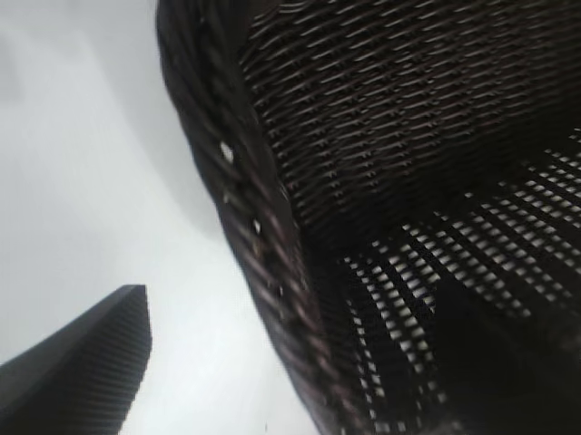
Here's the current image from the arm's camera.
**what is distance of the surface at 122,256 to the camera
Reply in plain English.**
7.0in or so.

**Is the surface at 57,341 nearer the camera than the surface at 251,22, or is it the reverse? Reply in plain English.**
Pretty sure it's the surface at 57,341.

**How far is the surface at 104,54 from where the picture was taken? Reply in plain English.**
The surface at 104,54 sits about 6.3in away.

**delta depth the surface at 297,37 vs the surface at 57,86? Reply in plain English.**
1.4in farther.

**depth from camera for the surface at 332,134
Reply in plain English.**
It's about 8.2in away.

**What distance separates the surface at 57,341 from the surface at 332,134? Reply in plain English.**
Approximately 5.8in.

